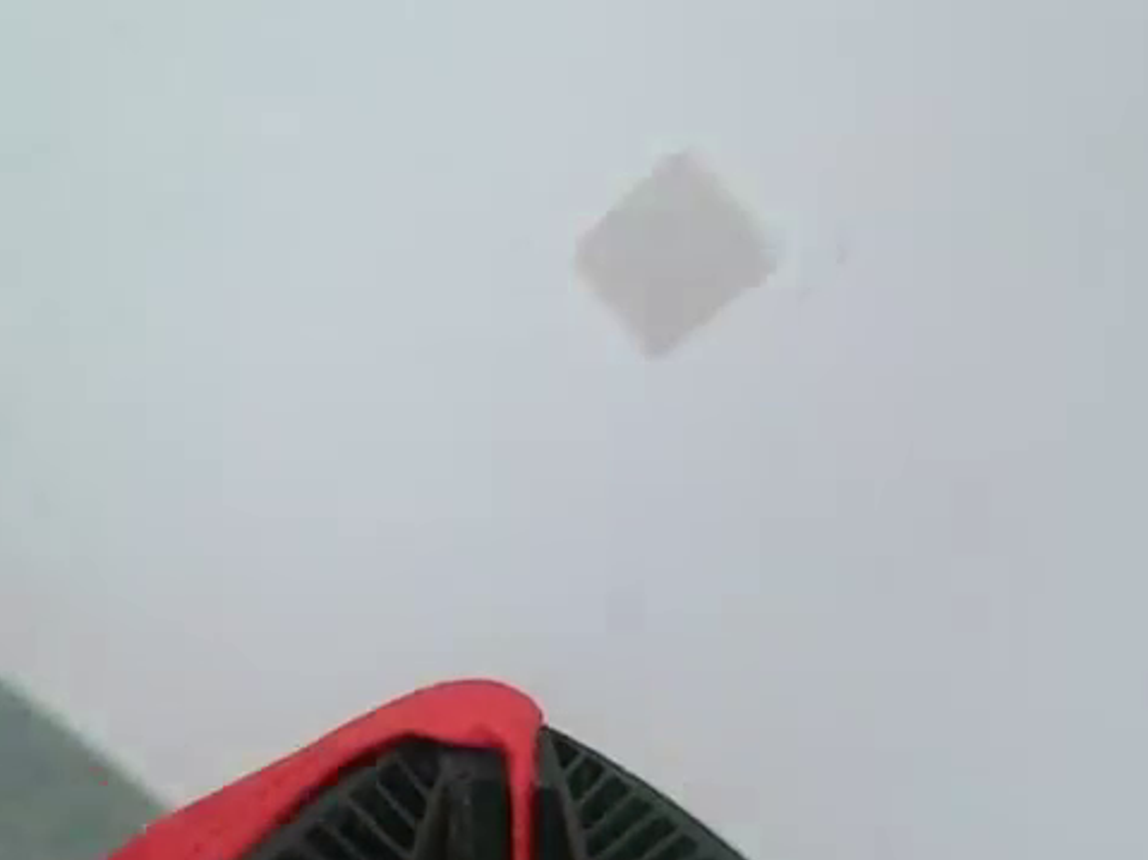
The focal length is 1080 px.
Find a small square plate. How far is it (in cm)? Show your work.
Position in the image: (677, 250)
Opposite edges: (610, 307), (734, 202)
Apparent span = sqrt((734 - 610)^2 + (307 - 202)^2) = 162 px
Physical span ≈ 6.3 cm
Depth = focal length * physical span / apparent span = 1080 * 6.3 / 162 = 42.0 cm
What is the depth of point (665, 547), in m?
0.48
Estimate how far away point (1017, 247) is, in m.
0.42
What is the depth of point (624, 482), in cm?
46.7
